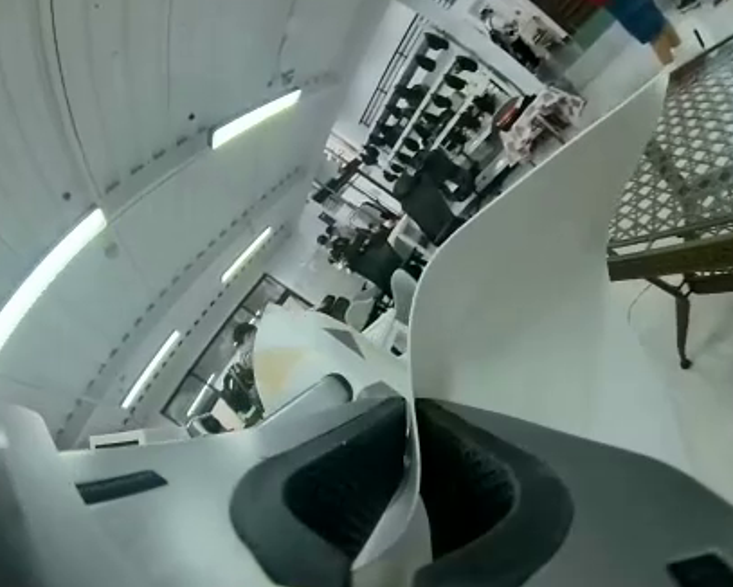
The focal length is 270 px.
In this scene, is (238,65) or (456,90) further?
(456,90)

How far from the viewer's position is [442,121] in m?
2.879

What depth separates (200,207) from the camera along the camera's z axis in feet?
9.977

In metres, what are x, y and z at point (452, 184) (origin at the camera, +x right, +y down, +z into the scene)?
(1.022, -1.312, 2.995)

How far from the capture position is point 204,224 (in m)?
3.352

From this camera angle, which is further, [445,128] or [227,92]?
[445,128]

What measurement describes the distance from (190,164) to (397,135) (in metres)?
2.485

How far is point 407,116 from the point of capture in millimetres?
2995

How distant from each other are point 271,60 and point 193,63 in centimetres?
99.2

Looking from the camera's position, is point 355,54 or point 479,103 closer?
point 479,103

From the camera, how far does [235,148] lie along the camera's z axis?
282.2 cm

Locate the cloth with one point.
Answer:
[535,303]

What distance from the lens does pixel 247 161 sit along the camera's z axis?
3261 mm

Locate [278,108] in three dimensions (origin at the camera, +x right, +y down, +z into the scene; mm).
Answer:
(-944, -1820, 2371)

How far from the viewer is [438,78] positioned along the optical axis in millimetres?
2473

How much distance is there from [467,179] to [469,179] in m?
0.022

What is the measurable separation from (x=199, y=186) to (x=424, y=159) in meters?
2.601

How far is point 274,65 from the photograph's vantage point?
2.296m
